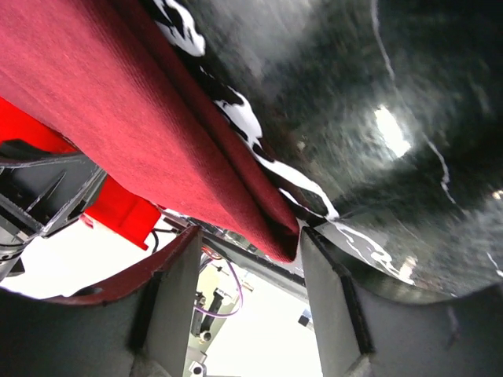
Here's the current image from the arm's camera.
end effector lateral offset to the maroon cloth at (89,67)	4.8cm to the left
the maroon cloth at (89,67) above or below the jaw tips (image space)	above
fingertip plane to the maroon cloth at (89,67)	0.7cm
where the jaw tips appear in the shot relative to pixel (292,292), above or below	above
